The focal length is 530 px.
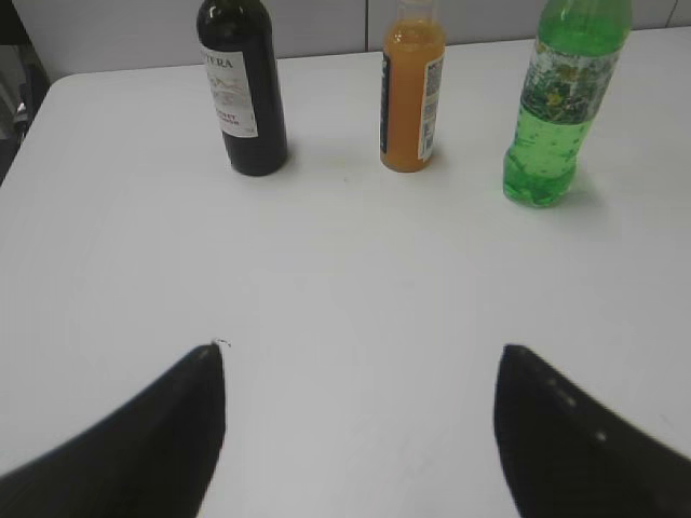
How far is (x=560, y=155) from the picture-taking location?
16.44 inches

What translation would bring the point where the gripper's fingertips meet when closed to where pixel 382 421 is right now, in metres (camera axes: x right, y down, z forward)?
(0.020, 0.083, 0.224)

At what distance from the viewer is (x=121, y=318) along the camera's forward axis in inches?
15.87

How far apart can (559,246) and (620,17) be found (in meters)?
0.178

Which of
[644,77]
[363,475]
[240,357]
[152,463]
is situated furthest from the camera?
[644,77]

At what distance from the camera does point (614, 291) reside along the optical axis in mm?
406

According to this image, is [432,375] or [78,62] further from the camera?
[78,62]

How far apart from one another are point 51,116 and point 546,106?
19.87 inches

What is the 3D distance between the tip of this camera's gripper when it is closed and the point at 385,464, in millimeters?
231

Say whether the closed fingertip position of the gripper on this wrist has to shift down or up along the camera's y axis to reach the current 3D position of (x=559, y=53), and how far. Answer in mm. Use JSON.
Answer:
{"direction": "up", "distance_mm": 159}

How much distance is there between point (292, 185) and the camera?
0.505 metres

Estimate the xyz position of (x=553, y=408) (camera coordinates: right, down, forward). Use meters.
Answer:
(0.035, 0.028, 0.091)

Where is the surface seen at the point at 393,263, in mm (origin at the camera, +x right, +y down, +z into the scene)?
(37, 17, 435)

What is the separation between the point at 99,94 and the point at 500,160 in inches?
17.65

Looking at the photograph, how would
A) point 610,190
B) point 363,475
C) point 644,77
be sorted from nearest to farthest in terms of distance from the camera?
point 363,475, point 610,190, point 644,77

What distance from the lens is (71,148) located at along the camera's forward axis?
1.775 ft

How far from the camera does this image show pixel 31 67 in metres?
0.660

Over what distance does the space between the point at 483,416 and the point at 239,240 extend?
0.243 m

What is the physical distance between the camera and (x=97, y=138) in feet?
1.812

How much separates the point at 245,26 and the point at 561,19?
0.745 feet

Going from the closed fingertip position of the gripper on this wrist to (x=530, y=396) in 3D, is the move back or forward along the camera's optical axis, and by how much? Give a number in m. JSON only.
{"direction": "back", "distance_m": 0.021}

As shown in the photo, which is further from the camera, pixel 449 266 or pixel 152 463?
pixel 449 266

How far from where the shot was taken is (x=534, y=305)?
0.400m

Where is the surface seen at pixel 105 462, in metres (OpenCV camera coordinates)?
(-0.033, 0.030, 0.073)

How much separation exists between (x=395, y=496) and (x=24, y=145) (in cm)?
49.2

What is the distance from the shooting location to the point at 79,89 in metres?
0.615

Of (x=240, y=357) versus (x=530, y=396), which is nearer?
(x=530, y=396)
